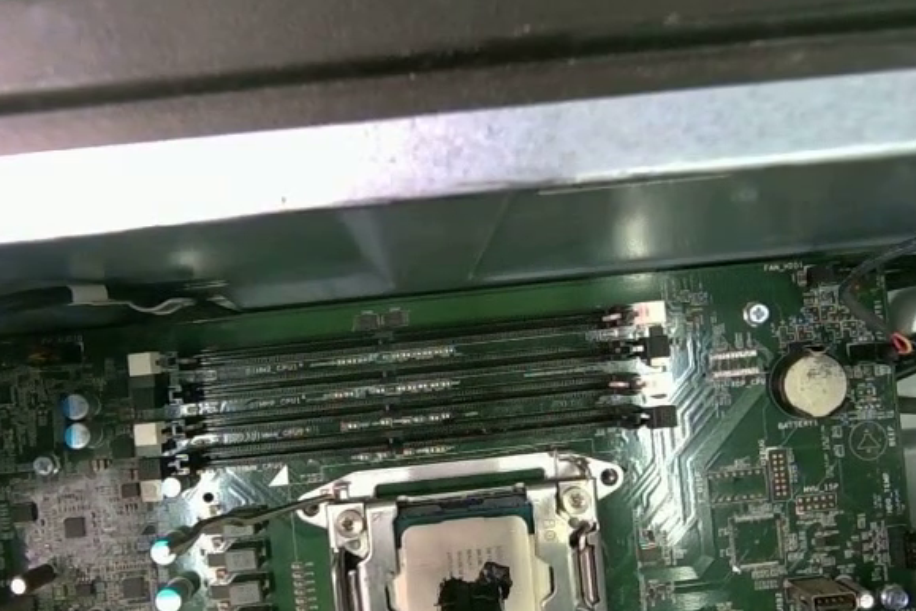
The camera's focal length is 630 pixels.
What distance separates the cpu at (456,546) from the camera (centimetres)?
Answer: Somewhere near 19.1 cm.
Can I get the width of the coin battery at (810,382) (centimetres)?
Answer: The coin battery at (810,382): about 2.3 cm.
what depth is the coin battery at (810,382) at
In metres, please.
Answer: It's roughly 0.194 m from the lens.
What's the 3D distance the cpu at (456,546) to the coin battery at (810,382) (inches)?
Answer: Around 4.8 in, point to point.
